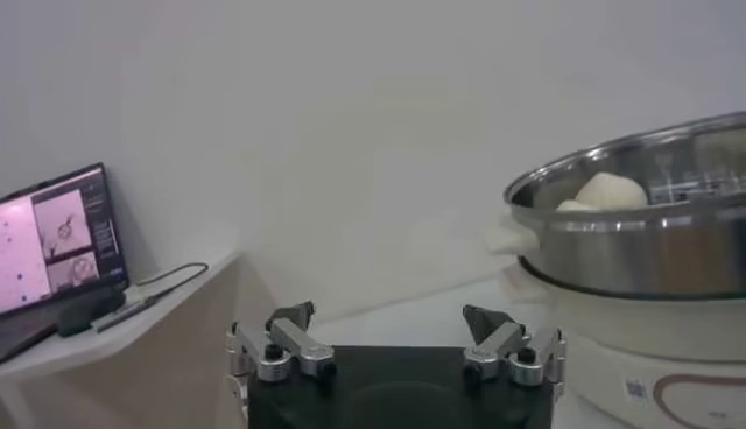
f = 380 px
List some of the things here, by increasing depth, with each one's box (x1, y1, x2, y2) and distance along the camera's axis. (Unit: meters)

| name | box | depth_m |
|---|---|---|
| stainless steel steamer pot | [488, 112, 746, 300] | 0.266 |
| white electric cooker | [498, 263, 746, 429] | 0.322 |
| laptop | [0, 163, 128, 363] | 0.780 |

